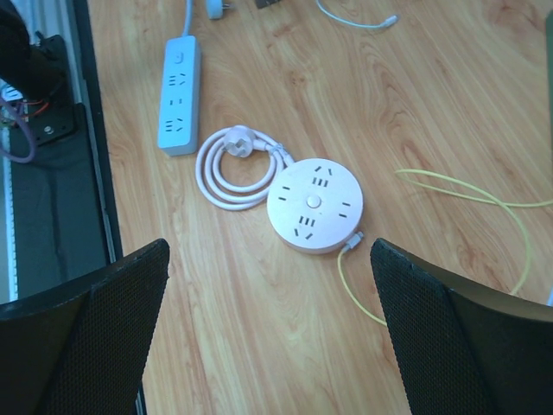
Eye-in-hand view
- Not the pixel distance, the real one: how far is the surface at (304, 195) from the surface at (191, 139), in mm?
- 160 mm
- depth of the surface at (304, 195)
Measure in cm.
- 35.3 cm
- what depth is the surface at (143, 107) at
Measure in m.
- 0.470 m
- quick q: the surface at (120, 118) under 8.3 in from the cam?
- No
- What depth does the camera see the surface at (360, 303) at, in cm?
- 33.6 cm
